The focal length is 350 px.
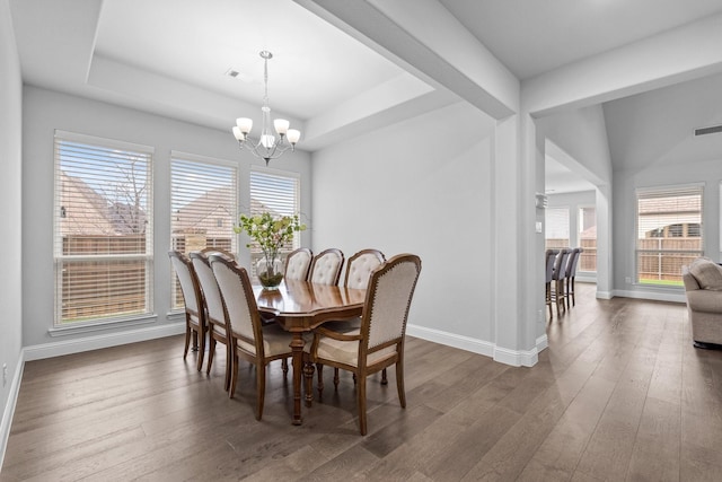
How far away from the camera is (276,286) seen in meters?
3.18

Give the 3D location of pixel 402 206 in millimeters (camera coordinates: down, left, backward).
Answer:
(-451, -531, -4496)

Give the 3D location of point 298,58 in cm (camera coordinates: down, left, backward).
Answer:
(-180, 62, -344)

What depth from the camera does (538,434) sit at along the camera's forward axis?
211cm

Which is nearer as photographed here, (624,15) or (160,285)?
(624,15)

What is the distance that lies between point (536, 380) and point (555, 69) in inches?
107

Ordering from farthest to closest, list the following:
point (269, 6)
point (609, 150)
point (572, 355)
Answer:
point (609, 150) > point (572, 355) > point (269, 6)

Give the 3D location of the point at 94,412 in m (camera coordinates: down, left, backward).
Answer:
(1.17, 1.82, -2.38)

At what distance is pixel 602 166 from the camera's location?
6.43 metres

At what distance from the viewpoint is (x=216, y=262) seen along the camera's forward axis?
7.67 ft

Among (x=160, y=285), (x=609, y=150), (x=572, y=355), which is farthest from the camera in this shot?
(x=609, y=150)

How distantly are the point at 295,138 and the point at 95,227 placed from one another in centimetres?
244

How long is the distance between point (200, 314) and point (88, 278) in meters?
1.68

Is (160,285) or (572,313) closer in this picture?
(160,285)

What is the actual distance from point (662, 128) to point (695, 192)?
57.1 inches

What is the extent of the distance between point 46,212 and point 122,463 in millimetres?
2924

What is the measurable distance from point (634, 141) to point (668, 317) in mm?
3272

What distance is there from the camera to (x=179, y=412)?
2367 millimetres

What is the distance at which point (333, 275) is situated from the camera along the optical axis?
3.54m

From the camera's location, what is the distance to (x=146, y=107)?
398cm

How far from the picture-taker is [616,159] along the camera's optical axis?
6945mm

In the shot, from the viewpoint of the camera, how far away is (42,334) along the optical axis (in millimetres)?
3475

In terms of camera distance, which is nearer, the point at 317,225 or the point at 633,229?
the point at 317,225
